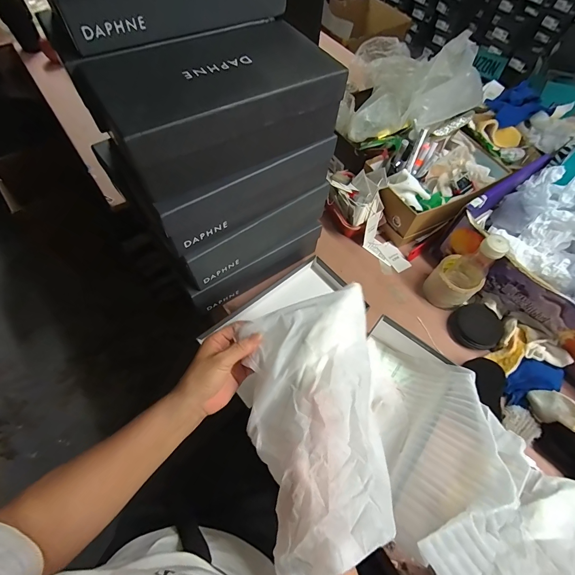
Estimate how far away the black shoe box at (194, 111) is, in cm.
43.1
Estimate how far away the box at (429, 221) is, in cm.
75.9
